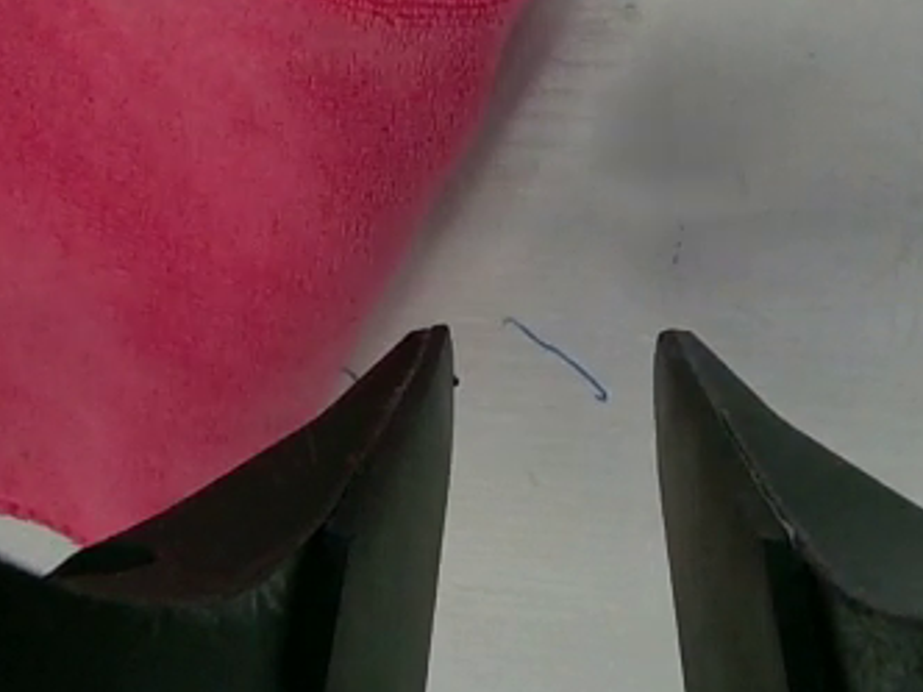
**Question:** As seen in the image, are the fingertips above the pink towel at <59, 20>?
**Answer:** No.

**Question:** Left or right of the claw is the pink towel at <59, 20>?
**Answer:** left

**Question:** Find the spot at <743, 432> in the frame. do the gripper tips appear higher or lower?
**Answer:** Higher.

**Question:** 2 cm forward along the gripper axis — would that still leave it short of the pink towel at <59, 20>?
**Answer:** Yes.

